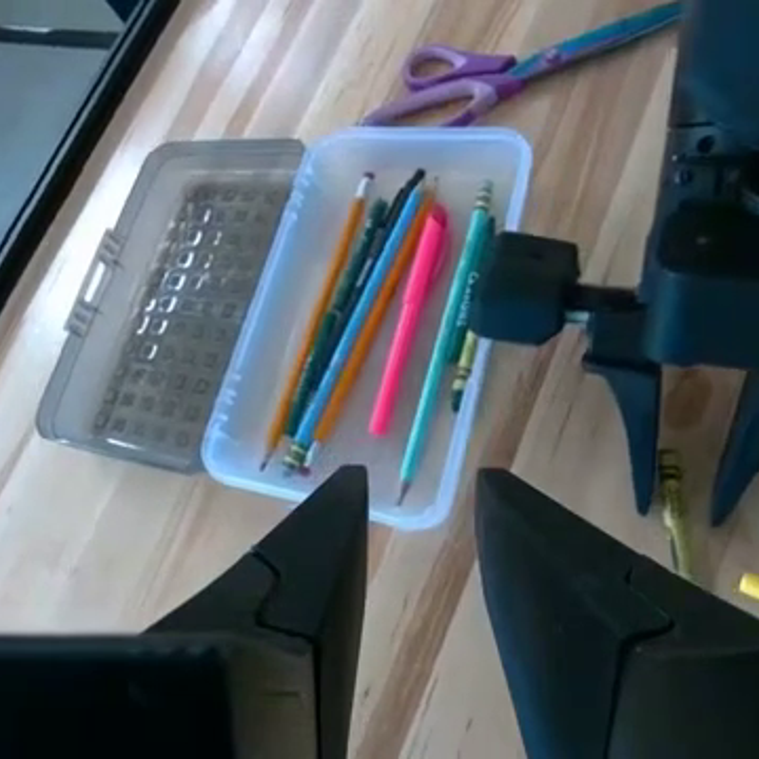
### sideways + vertical offset from gripper axis to the purple handle @ [471, 64]
Right: 51 millimetres and up: 99 millimetres

### I need to point straight at the pencil @ [367, 180]. How much left/right, how much up/down?
Left: 13 millimetres and up: 31 millimetres

### Follow the gripper's pointing line: does it get within 10 millimetres of the pink pen @ [429, 264]?
No

### how much further forward from fingertips to the pencil @ [367, 180]
About 339 millimetres

### From the fingertips, how far forward (along the gripper axis) is the purple handle @ [471, 64]?
About 369 millimetres

